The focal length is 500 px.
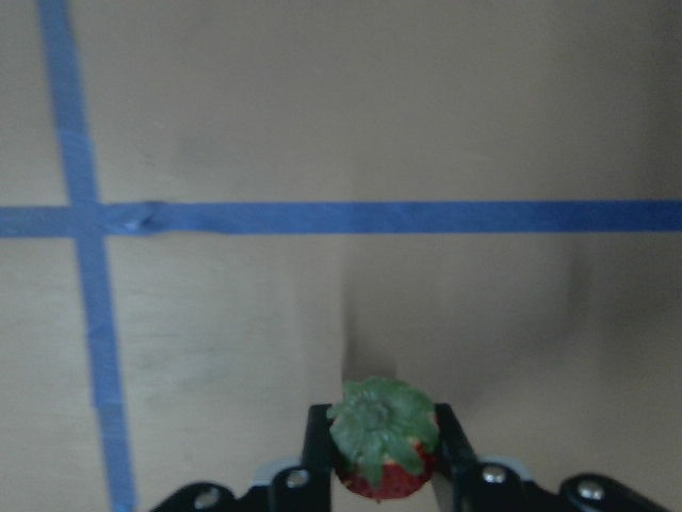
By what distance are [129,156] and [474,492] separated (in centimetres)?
13.2

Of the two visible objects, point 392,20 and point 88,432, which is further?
point 88,432

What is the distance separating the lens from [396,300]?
16.1cm

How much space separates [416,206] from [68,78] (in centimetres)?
11.1

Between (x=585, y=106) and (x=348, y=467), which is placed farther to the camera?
(x=585, y=106)

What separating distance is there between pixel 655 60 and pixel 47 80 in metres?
0.181

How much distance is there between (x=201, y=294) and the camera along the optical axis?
16.0 cm

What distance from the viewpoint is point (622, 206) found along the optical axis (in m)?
0.155

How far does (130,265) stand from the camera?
0.519ft

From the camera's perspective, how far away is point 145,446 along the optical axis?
0.171 meters

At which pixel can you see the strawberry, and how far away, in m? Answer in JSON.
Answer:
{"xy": [383, 453], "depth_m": 0.125}

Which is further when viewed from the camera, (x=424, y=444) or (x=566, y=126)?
(x=566, y=126)

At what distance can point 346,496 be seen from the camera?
17.6 cm

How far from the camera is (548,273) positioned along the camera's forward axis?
159 mm

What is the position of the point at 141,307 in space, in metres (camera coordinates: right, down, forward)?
(-0.065, 0.016, 0.161)

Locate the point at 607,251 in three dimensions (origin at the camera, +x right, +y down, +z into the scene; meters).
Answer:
(0.085, -0.002, 0.158)

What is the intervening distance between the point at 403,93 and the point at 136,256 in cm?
9.7

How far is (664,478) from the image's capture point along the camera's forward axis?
0.174 meters
